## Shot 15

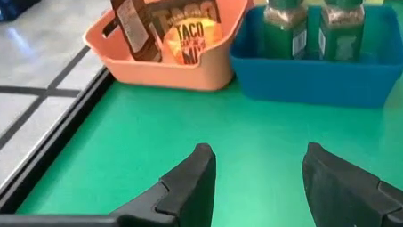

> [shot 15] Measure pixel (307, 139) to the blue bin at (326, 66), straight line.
The distance is about 8.3 cm.
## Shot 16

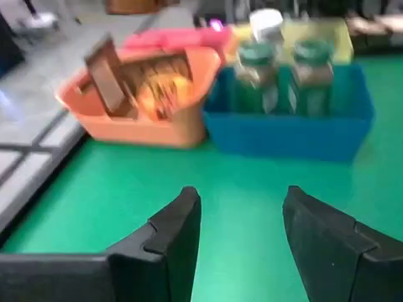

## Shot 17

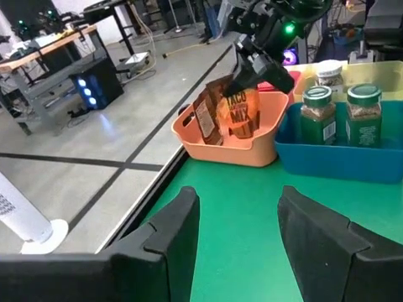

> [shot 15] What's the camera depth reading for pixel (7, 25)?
313.1 cm, roughly.
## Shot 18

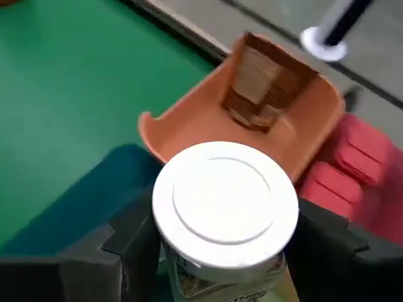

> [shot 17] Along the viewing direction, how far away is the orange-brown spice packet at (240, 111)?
That's 47.2 cm.
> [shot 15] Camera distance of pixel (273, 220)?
I'd say 25.8 cm.
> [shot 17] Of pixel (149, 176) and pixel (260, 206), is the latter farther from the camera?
no
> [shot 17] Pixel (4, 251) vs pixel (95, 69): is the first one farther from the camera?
no
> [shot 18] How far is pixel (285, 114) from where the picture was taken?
Somewhere near 37.5 cm.
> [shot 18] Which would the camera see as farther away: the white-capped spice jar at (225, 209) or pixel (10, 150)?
The farther one is pixel (10, 150).
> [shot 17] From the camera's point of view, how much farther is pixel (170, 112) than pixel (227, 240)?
258.3 cm, approximately.
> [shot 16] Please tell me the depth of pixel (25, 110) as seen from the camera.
Roughly 247.4 cm from the viewpoint.
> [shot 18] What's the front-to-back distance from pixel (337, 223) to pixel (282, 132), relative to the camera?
by 29.7 cm
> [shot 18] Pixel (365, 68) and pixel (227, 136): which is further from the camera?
Pixel (365, 68) is further.
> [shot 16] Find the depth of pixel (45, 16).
Pixel (45, 16) sits about 411.6 cm away.
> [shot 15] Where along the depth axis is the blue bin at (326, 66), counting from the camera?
Maybe 29.0 cm.
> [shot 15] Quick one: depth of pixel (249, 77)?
Pixel (249, 77) sits about 34.0 cm away.
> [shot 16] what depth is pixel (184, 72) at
Close to 34.0 cm.
